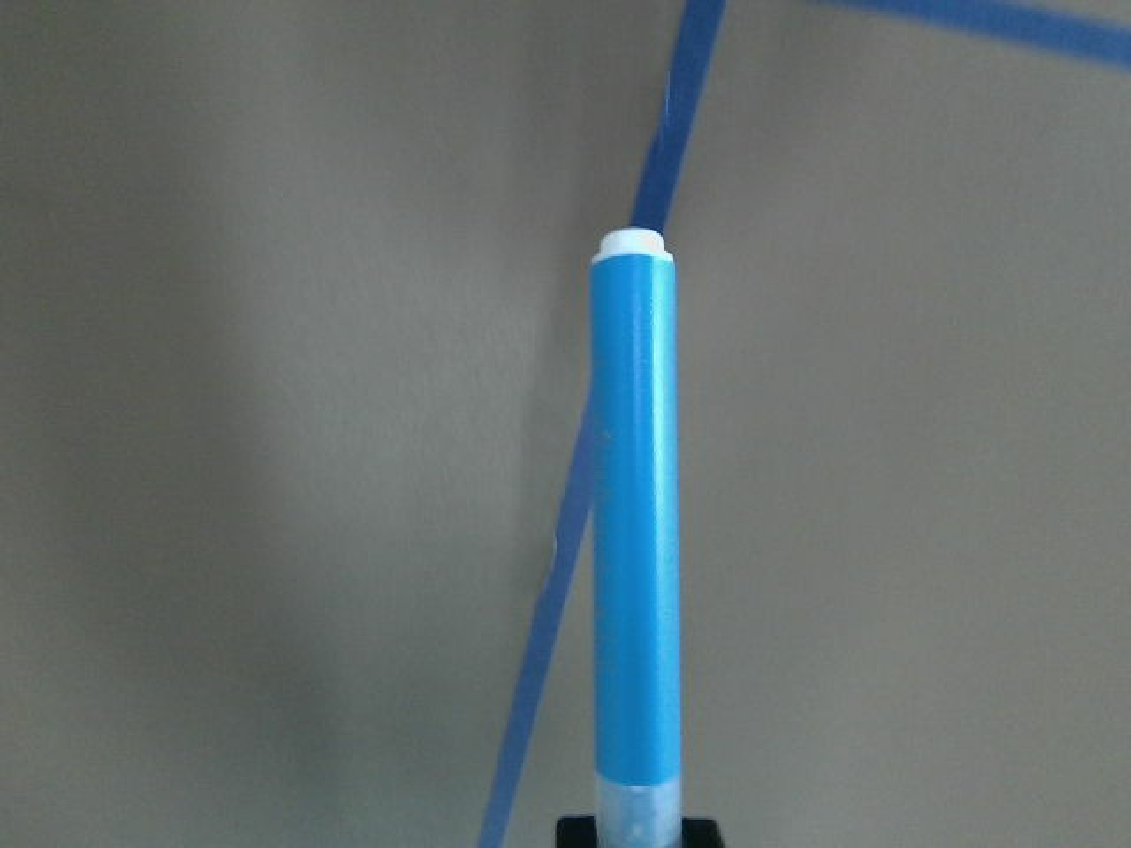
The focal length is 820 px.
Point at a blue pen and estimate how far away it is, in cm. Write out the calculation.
Pixel: (633, 269)
Edge pixels: (595, 538), (678, 537)
Apparent size = √((678 − 595)² + (538 − 537)²) = 83 px
Physical size ≈ 1.4 cm
Depth = focal length × physical size ÷ apparent size = 820 × 1.4 ÷ 83 = 13.8 cm
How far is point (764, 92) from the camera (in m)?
0.21
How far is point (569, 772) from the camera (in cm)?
33.0
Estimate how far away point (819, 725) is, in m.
0.33
